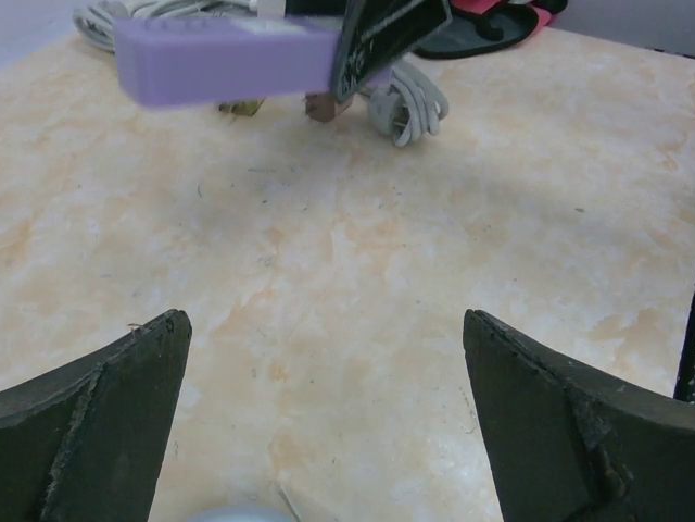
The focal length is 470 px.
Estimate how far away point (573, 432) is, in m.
0.08
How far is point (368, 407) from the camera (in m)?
0.28
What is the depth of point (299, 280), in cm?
33.4
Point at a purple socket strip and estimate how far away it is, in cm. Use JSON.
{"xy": [190, 59], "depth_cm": 22.0}
